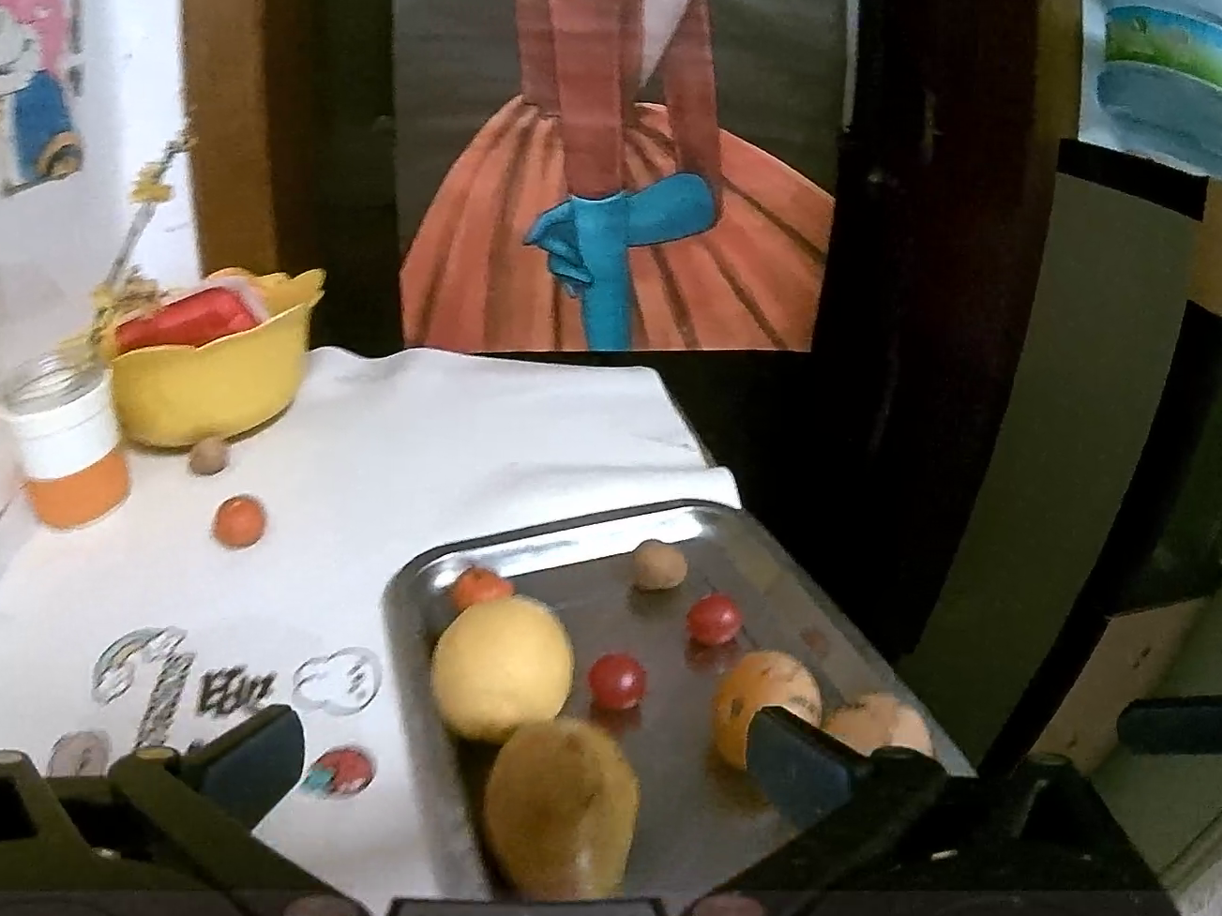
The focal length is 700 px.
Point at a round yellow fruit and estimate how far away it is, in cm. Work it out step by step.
Location: (505, 665)
Edge pixels: (435, 697), (567, 636)
Size in the image = sqrt((567 - 435)^2 + (697 - 636)^2) = 145 px
True size: about 5.7 cm
Distance from the camera = focal length * true size / size in the image = 700 * 5.7 / 145 = 27.5 cm
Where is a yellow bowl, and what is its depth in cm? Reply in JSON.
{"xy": [172, 394], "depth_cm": 44.0}
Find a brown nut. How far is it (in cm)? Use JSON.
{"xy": [656, 563], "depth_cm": 34.7}
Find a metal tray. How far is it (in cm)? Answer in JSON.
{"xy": [703, 821], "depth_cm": 24.5}
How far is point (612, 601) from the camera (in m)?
0.35
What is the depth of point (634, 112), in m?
0.73
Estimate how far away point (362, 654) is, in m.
0.33
